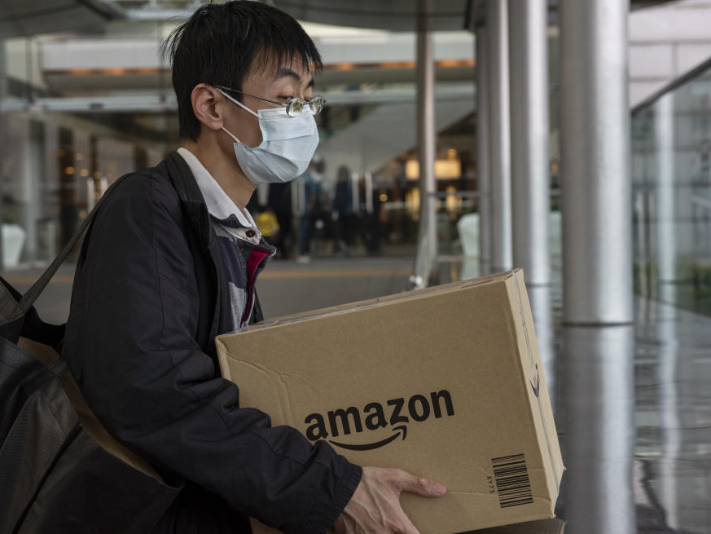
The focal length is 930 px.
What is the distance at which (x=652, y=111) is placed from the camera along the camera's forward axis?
10358 mm

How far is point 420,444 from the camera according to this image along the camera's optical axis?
1635 mm

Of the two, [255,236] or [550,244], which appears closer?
[255,236]

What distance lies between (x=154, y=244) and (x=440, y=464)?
620 mm

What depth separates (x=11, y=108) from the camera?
19824 millimetres

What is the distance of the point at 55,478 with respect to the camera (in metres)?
1.43

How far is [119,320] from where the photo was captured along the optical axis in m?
1.44

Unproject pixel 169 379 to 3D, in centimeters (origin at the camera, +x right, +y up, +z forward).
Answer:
(-29, -17, 145)

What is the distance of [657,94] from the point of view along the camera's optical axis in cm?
1016

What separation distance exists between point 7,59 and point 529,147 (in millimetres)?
13169

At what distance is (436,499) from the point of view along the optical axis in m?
1.64

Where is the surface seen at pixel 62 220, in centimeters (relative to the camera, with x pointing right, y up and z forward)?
(-633, 100, 2007)

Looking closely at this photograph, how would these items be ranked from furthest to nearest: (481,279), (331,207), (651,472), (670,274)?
(331,207)
(670,274)
(651,472)
(481,279)

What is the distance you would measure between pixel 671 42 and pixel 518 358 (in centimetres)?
1932

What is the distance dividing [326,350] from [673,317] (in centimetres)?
762

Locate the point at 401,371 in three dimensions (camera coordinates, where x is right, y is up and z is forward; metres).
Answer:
(0.08, -0.18, 1.61)

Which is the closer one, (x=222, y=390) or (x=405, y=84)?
(x=222, y=390)

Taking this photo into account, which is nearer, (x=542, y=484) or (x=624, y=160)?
(x=542, y=484)

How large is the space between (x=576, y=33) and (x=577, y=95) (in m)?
0.46

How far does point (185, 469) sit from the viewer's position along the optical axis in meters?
1.44

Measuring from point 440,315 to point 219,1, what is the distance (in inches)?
32.7

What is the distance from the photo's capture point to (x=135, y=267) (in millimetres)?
1485

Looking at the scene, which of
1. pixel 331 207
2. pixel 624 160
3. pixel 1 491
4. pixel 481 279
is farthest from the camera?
pixel 331 207
